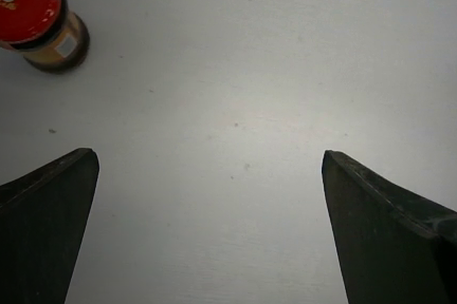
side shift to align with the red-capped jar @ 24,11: left: 13.6cm
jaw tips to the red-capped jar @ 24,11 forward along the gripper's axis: 15.9cm
